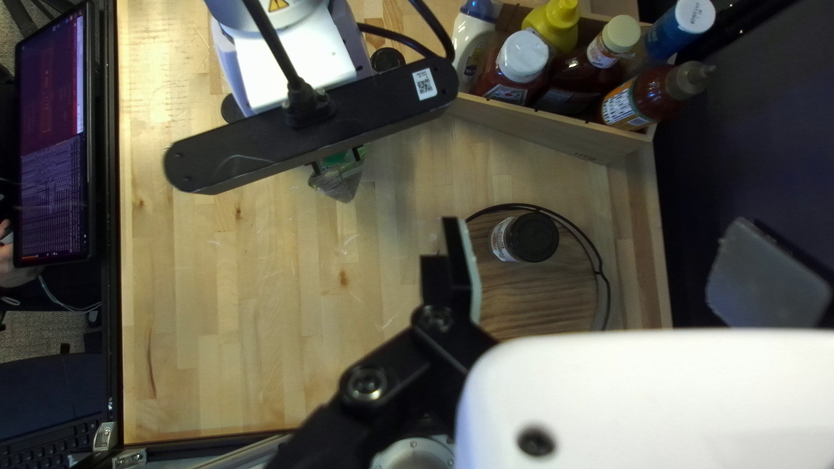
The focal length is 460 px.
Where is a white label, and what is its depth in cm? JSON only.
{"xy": [502, 93], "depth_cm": 57.3}
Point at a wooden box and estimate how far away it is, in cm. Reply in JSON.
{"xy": [577, 137], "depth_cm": 58.9}
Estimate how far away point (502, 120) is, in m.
0.616
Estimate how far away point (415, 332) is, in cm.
10.4
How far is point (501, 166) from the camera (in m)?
0.657
